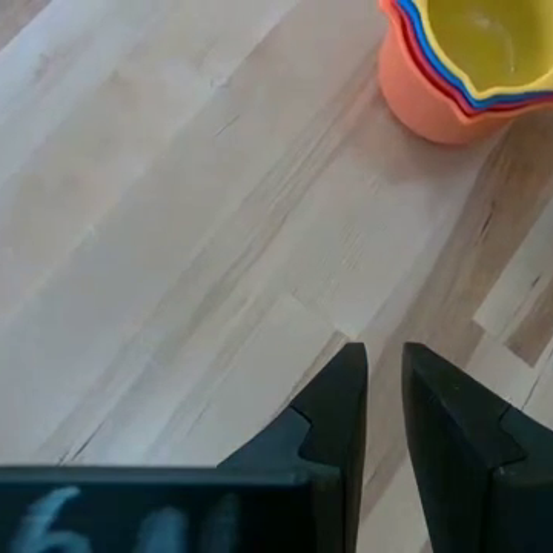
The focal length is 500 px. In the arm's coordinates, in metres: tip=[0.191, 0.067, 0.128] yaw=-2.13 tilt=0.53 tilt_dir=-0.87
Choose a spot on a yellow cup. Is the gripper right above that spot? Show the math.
Yellow cup: pixel (518, 46)
Where the gripper would land: (314, 361)
Offset right in the picture ~ 0.097 m
Offset up in the picture ~ 0.155 m
Picture right, in the arm's axes = (cos(yaw), sin(yaw)) = (cos(-2.13), sin(-2.13)) = (-0.531, -0.848)
Picture up, in the arm's axes = (-sin(yaw), cos(yaw)) = (0.848, -0.531)
Move = offset right * picture right + offset up * picture up = 0.097 * (-0.531, -0.848) + 0.155 * (0.848, -0.531) = (0.080, -0.165) m
New position = tip + move = (0.191, 0.067) + (0.080, -0.165) = (0.271, -0.098) m
Distance to move = sqrt(0.080**2 + (-0.165)**2) = 0.183 m
Lined up (within 0.02 m)? 0.183 >= 0.02, so no
